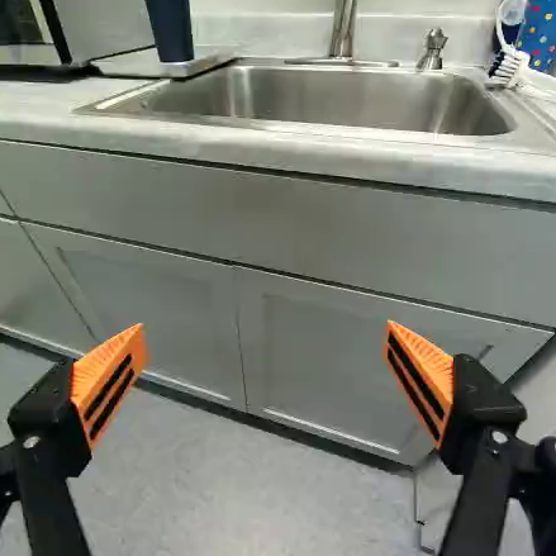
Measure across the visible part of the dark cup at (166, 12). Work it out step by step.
Physical size ≈ 7.2 cm
Endpoints: (150, 14), (189, 10)
Apparent size = sqrt((189 - 150)^2 + (14 - 10)^2) = 39 px
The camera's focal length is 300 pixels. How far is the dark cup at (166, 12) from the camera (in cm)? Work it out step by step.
Distance = focal length * physical size / apparent size = 300 * 7.2 / 39 = 55.4 cm
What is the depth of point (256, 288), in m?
0.496
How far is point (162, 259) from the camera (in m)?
0.517
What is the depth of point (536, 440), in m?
0.389
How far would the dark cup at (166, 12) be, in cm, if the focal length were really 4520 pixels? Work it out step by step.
Distance = focal length * physical size / apparent size = 4520 * 7.2 / 39 = 834.5 cm
